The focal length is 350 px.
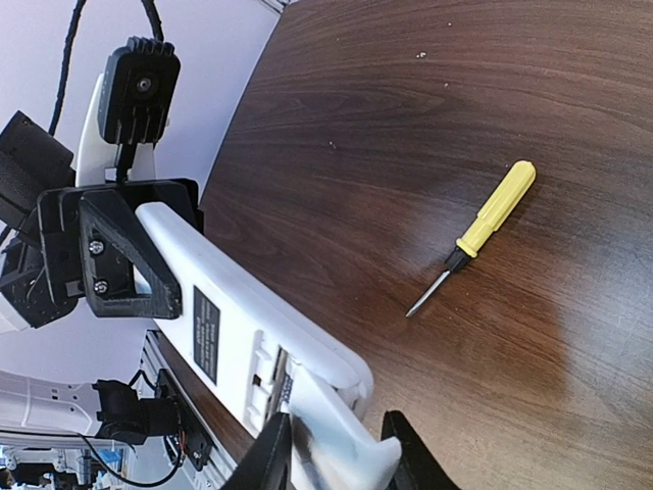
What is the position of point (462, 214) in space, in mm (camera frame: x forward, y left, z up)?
(262, -104, 22)

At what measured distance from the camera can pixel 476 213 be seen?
0.25 m

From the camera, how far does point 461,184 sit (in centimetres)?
26.8

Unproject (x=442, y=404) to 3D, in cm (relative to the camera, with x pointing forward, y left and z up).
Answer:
(23.6, -8.5, -12.4)

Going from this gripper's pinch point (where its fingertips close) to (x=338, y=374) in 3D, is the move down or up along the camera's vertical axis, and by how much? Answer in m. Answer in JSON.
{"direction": "up", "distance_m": 0.022}

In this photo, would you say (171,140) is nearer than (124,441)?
No

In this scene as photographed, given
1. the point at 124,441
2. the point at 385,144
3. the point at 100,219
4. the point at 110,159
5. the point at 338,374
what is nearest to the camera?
the point at 338,374

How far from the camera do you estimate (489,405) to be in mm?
213

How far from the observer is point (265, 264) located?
41.0cm

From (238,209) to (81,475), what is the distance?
50.89 inches

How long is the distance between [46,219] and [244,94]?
0.50 metres

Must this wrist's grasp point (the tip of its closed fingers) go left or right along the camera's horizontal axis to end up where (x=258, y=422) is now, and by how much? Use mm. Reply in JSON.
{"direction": "left", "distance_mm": 26}

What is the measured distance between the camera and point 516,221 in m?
0.23

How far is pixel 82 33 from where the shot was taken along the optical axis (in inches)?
15.16

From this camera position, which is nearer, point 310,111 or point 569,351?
point 569,351

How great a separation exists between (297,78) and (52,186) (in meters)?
0.38

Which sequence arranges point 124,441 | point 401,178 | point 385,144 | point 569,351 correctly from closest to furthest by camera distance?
1. point 569,351
2. point 401,178
3. point 385,144
4. point 124,441

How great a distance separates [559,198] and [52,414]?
1.888 feet

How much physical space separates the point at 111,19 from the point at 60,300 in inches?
20.69

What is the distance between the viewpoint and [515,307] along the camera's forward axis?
219 millimetres

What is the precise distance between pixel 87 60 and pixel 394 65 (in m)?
0.48

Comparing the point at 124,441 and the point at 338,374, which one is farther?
the point at 124,441

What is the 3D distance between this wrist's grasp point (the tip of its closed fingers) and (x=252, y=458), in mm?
33

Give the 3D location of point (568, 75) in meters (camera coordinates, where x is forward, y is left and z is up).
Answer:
(0.216, -0.195, 0.138)

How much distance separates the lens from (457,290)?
252 mm

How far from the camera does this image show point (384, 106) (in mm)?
341

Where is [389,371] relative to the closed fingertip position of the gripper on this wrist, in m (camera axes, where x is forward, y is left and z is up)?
(0.181, -0.046, -0.052)
